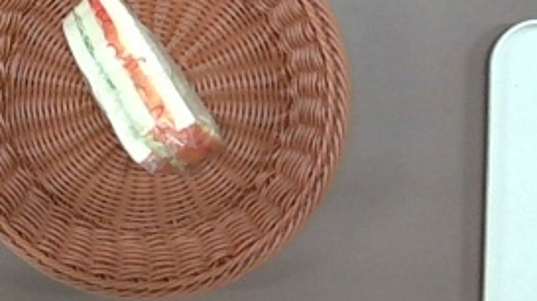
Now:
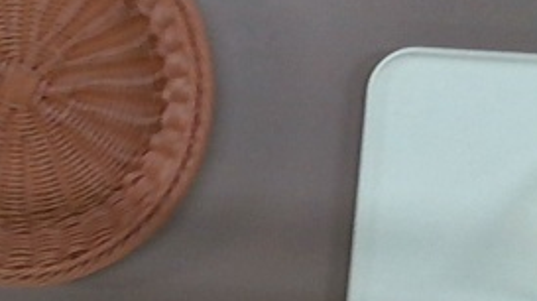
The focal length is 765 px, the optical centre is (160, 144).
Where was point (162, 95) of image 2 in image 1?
[288, 91]
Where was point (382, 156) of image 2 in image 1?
[508, 130]
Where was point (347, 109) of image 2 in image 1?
[469, 87]
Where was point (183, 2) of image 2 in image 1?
out of view
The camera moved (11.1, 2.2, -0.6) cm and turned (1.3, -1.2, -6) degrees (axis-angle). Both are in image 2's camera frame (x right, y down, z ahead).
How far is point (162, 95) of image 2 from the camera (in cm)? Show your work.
Match in image 1: (288, 91)
Lens distortion: small
Without the rotation = (288, 91) rotated by (-1.3, 1.2, 6) degrees = (308, 123)
Disparity in x = 308 - 162 = 146 px
Pixels from centre = 308 - 160 = 148 px
Depth = (focal length · move right - pixels from centre · move ahead) / disparity = (765 · 11.1 - 148 · (-0.6)) / 146 = (8491.5 - (-88.8)) / 146 = 8580.3 / 146 = 58.8 cm
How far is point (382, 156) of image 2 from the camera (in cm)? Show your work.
Match in image 1: (508, 130)
Lens distortion: small
Without the rotation = (508, 130) rotated by (-1.3, 1.2, 6) degrees = (526, 185)
Disparity in x = 526 - 382 = 144 px
Pixels from centre = 526 - 160 = 366 px
Depth = (focal length · move right - pixels from centre · move ahead) / disparity = (765 · 11.1 - 366 · (-0.6)) / 144 = (8491.5 - (-219.6)) / 144 = 8711.1 / 144 = 60.5 cm
